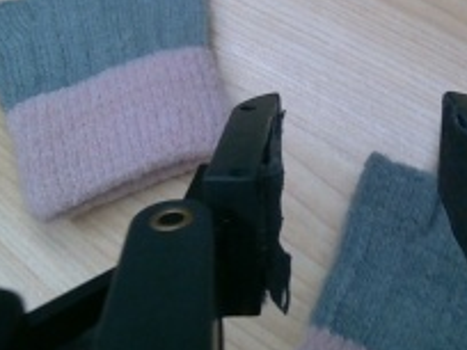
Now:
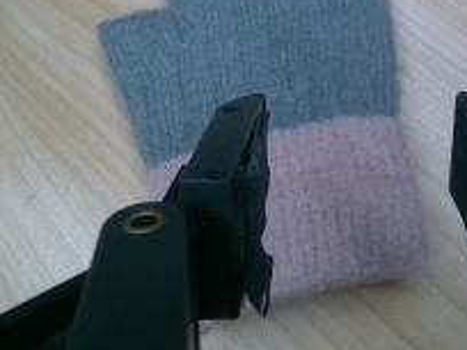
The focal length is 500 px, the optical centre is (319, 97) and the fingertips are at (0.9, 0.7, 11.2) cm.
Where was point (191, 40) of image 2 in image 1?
[41, 18]
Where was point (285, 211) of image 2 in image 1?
[117, 122]
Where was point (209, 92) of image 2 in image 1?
[57, 53]
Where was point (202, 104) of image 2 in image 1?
[51, 61]
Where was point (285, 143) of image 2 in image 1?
[116, 76]
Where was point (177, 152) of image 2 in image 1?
[29, 95]
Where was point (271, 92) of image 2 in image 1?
[105, 43]
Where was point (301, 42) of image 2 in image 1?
[129, 6]
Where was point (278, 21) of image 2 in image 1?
out of view
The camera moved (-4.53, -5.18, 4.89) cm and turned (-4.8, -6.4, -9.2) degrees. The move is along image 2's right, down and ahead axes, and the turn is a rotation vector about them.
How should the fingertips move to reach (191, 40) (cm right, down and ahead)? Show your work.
Same point in image 1: (41, 18)
Lens distortion: small
Corrected for the turn = (41, 18) rotated by (4.8, 6.4, 9.2) degrees = (124, -58)
Shift in y = -58 - 40 = -98 px
Pixels from centre = -58 - 97 = -155 px
Depth = (focal length · move down - pixels from centre · move ahead) / shift = (500 · (-5.18) - (-155) · 4.89) / (-98) = (-2590 - (-757.95)) / (-98) = -1832.05 / (-98) = 18.7 cm
Right of the camera = (x - centre x) · depth / focal length = (191 - 319) · 18.7 / 500 = -4.8 cm
Down from the camera = (y - centre y) · depth / focal length = (40 - 97) · 18.7 / 500 = -2.1 cm
From the fingertips = (right, down, depth) - fingertips = (-4.8, -2.1, 18.7) - (0.9, 0.7, 11.2) = (-5.7, -2.8, 7.5) cm
Between the fingers? no
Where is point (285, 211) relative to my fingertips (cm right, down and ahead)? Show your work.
Same point in image 1: (117, 122)
Lens distortion: small
Corrected for the turn = (117, 122) rotated by (4.8, 6.4, 9.2) degrees = (181, 53)
Shift in y = 53 - 211 = -158 px
Pixels from centre = 53 - 97 = -44 px
Depth = (focal length · move down - pixels from centre · move ahead) / shift = (500 · (-5.18) - (-44) · 4.89) / (-158) = (-2590 - (-215.16)) / (-158) = -2374.84 / (-158) = 15.0 cm
Right of the camera = (x - centre x) · depth / focal length = (285 - 319) · 15.0 / 500 = -1.0 cm
Down from the camera = (y - centre y) · depth / focal length = (211 - 97) · 15.0 / 500 = 3.4 cm
From the fingertips = (right, down, depth) - fingertips = (-1.0, 3.4, 15.0) - (0.9, 0.7, 11.2) = (-1.9, 2.7, 3.8) cm
Between the fingers? no
